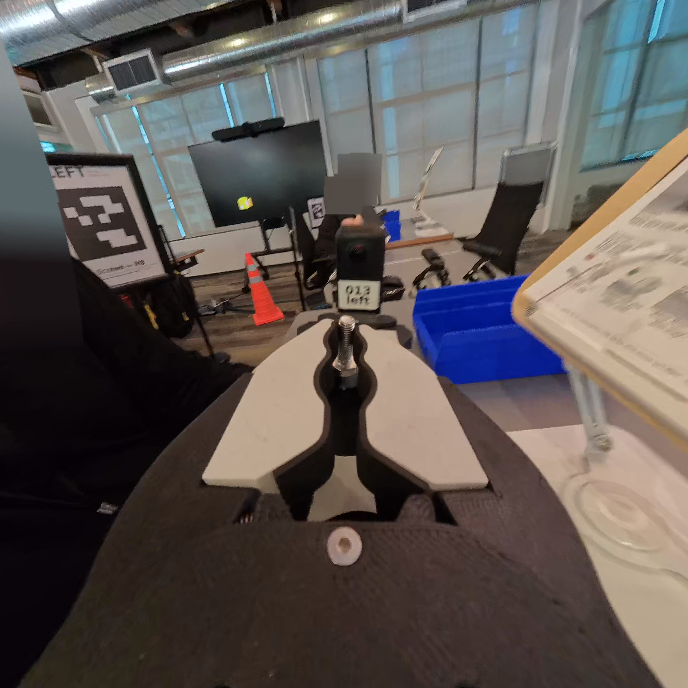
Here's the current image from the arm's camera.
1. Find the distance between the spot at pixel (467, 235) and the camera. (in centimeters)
496
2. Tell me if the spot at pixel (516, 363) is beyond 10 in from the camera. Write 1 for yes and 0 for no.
1
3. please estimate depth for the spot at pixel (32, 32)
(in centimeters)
261
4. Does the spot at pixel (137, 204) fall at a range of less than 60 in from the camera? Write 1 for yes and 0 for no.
1
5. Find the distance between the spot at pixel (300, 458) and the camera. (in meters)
0.07
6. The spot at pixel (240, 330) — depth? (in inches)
117
